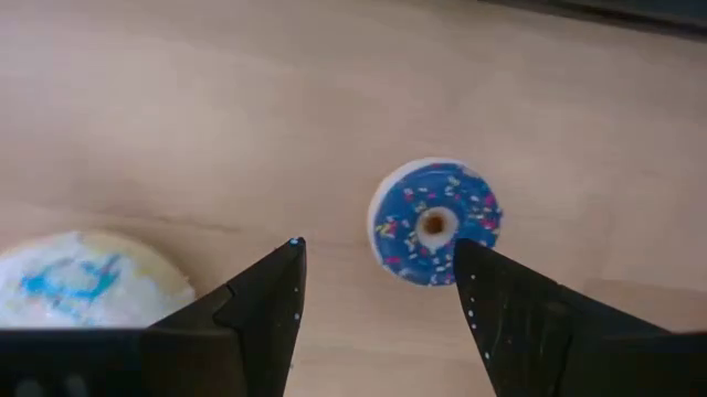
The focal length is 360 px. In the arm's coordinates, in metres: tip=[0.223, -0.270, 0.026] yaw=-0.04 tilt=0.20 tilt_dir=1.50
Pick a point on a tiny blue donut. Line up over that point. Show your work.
Tiny blue donut: at (433, 207)
Spot straight below the gripper: (380, 239)
Gap right in the image ≈ 0.020 m
Gap up in the image ≈ 0.012 m
Image right, in the arm's axes = (cos(yaw), sin(yaw)) = (cos(-0.04), sin(-0.04)) = (0.999, -0.040)
Image up, in the arm's axes = (-sin(yaw), cos(yaw)) = (0.040, 0.999)
Move = gap right × image right + gap up × image up = 0.020 × (0.999, -0.040) + 0.012 × (0.040, 0.999) = (0.020, 0.011) m
Target = tip + move = (0.223, -0.270) + (0.020, 0.011) = (0.243, -0.259) m
Distance to move = √(0.020² + 0.011²) = 0.023 m
Lined up before moving (within 0.02 m)? 0.023 ≥ 0.02, so no
